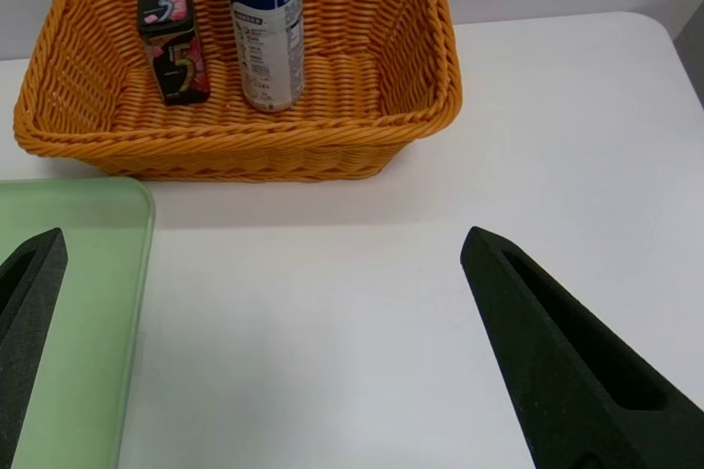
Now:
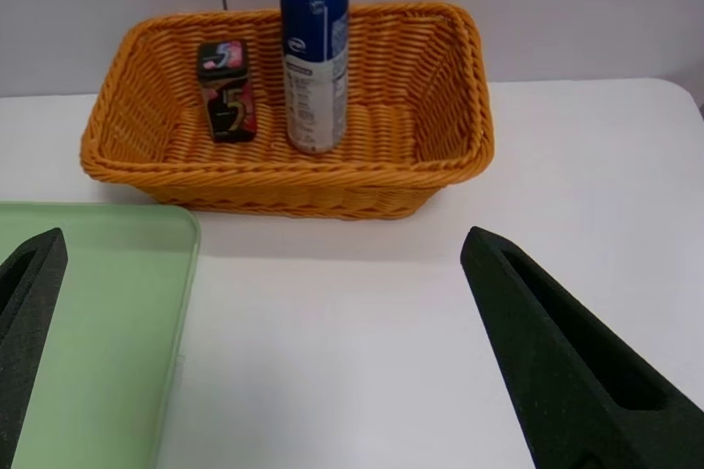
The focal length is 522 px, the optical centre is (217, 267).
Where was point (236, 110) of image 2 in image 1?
[185, 68]
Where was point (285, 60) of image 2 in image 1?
[233, 9]
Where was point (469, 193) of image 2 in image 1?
[437, 146]
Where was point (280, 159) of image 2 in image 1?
[236, 119]
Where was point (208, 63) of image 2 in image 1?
[150, 17]
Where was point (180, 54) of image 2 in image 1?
[122, 9]
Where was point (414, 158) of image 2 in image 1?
[378, 111]
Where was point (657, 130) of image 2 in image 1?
[629, 68]
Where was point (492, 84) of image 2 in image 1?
[458, 26]
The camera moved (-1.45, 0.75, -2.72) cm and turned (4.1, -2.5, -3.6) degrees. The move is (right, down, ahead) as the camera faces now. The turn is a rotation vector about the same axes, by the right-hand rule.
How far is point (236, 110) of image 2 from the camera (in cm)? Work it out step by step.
In image 1: (185, 68)
Lens distortion: small
With the camera's turn undone = (185, 68) rotated by (-4.1, 2.5, 3.6) degrees = (219, 109)
Parallax in x = 219 − 236 = -17 px
Pixels from centre = 219 − 217 = 2 px
Depth = (focal length × move right − pixels from centre × move ahead) ÷ parallax = (522 × (-1.45) − 2 × (-2.72)) ÷ (-17) = (-756.9 − (-5.44)) ÷ (-17) = -751.46 ÷ (-17) = 44.2 cm
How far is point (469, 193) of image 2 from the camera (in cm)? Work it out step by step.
In image 1: (437, 146)
Lens distortion: small
With the camera's turn undone = (437, 146) rotated by (-4.1, 2.5, 3.6) degrees = (467, 198)
Parallax in y = 198 − 193 = 5 px, too small to triangulate
Depth by eye ≈ 42.3 cm
